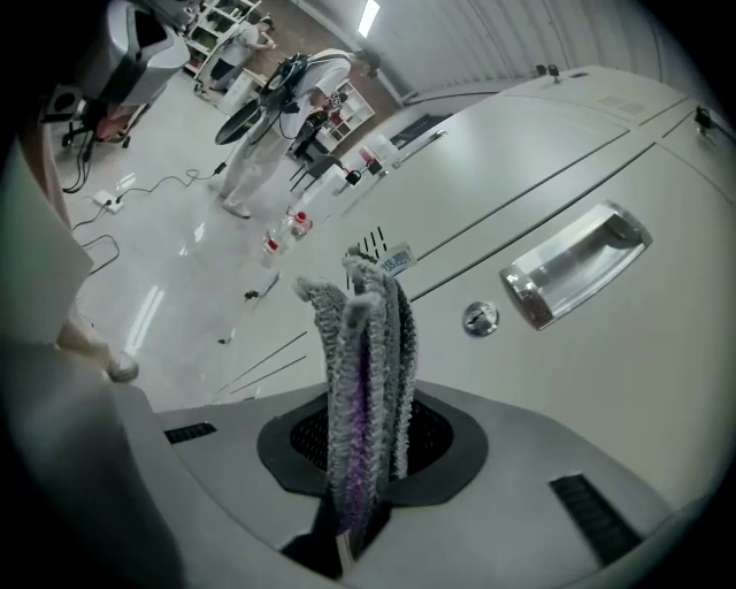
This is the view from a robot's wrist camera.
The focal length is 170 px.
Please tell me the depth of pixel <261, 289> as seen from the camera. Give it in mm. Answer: about 497 mm
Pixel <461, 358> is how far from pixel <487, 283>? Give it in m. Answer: about 0.048 m
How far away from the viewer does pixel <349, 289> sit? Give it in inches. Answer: about 7.3 in
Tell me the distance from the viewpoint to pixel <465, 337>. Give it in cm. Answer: about 9.2 cm
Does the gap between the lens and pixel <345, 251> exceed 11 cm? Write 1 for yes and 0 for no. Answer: 1
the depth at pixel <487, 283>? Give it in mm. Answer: about 97 mm
